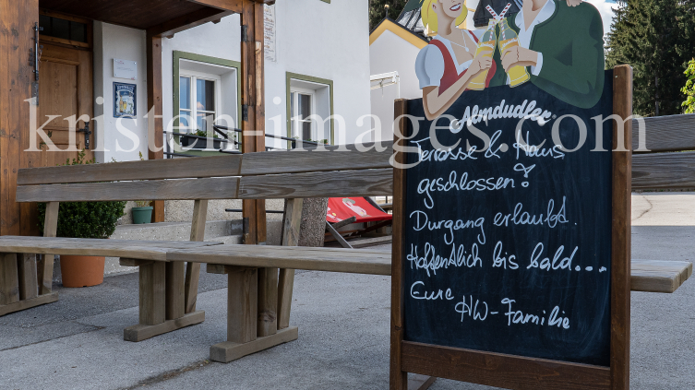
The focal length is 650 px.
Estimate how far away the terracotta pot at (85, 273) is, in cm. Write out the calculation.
Edges: (61, 270), (103, 270)
Actual size: about 35.3 cm
Size in the image = 103 - 61 = 42 px
Distance from the camera = focal length * actual size / size in the image = 650 * 35.3 / 42 = 546.3 cm
